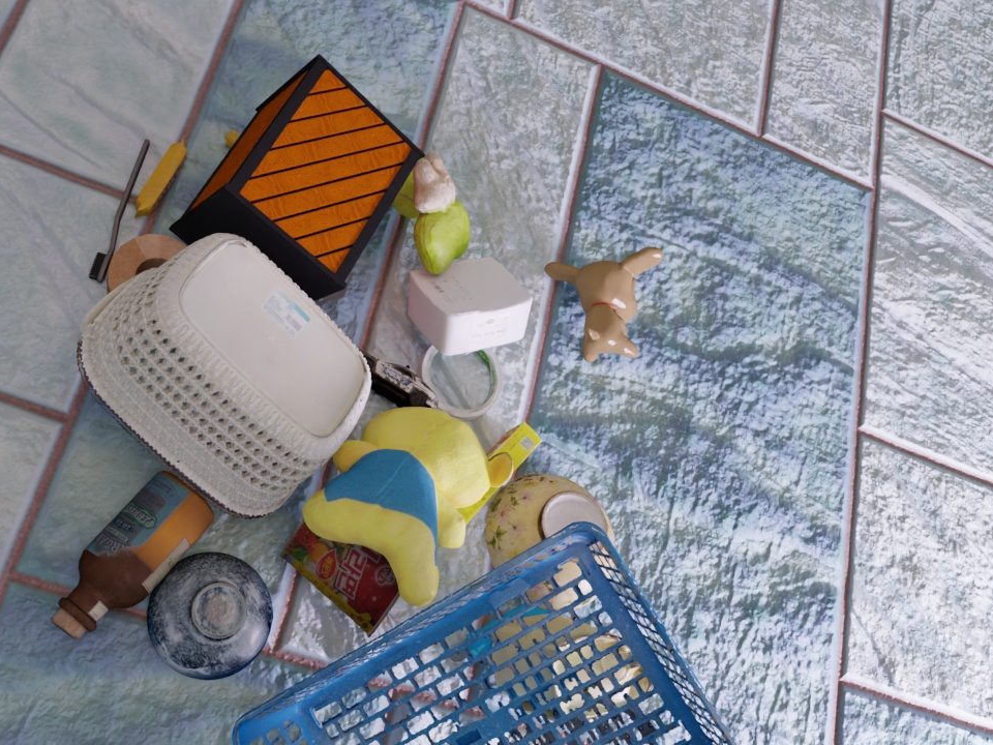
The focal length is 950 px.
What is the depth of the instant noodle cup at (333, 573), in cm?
88.3
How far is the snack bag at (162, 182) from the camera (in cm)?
96.7
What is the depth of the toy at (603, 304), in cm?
105.3
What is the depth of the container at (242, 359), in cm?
84.7
